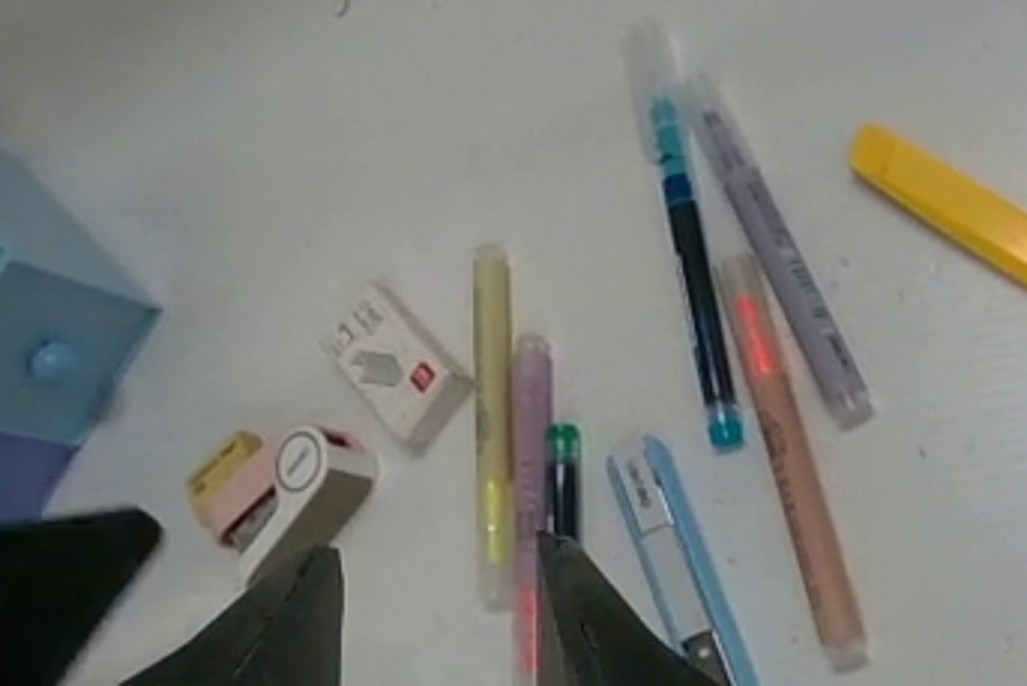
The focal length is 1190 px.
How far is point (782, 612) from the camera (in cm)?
32.3
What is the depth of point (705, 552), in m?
0.337
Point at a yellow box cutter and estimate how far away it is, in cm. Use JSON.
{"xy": [1016, 241], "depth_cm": 30.0}
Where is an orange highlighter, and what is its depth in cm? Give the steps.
Location: (794, 477)
Opposite edges: (735, 260), (852, 669)
Size in pixels = √((852 - 735)² + (669 - 260)²) = 425 px
Actual size ≈ 11.9 cm
Depth = focal length · actual size / size in pixels = 1190 · 11.9 / 425 = 33.3 cm
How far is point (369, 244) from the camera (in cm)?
43.9
